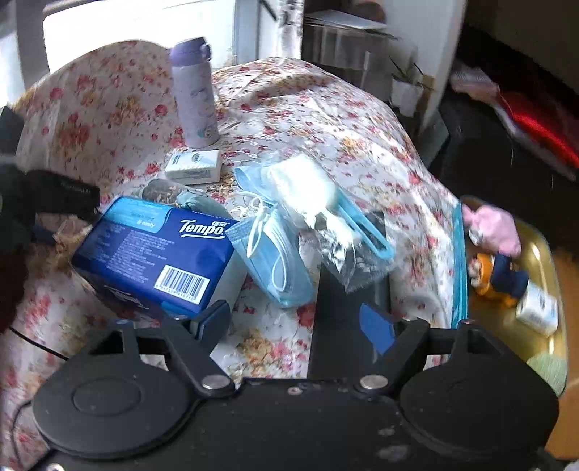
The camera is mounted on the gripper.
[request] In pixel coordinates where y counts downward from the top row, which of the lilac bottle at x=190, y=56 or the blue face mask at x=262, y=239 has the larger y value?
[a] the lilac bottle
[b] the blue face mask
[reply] [b] the blue face mask
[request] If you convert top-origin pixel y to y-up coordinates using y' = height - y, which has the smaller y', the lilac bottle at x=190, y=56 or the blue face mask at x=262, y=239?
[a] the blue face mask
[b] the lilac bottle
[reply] [a] the blue face mask
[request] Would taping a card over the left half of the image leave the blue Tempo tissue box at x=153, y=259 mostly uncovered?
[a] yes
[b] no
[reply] [b] no
